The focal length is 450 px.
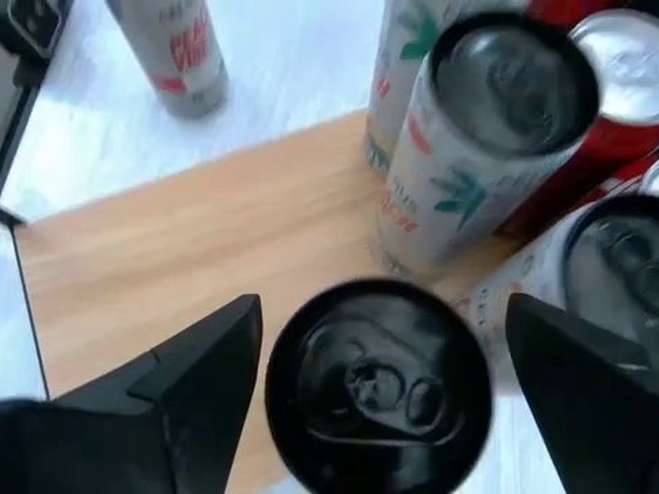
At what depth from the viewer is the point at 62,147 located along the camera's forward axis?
0.351 meters

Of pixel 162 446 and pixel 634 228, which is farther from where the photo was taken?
pixel 634 228

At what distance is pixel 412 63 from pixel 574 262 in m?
0.117

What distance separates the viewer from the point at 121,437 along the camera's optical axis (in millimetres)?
50

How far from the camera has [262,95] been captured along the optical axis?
1.208 feet

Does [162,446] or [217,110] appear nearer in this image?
[162,446]

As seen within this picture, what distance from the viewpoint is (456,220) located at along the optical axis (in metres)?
0.176

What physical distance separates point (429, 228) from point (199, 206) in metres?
0.157

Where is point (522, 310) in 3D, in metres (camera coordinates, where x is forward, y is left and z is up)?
(0.107, -0.046, -0.015)

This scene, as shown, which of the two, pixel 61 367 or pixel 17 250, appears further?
pixel 17 250

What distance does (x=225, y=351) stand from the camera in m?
0.080

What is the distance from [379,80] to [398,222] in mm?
75

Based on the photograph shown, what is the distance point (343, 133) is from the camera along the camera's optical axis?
12.04 inches

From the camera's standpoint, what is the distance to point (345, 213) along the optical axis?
28.7cm

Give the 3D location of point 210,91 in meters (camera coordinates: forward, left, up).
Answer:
(0.341, 0.089, 0.117)

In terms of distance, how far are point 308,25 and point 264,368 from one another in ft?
0.971

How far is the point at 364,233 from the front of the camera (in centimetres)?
28.3
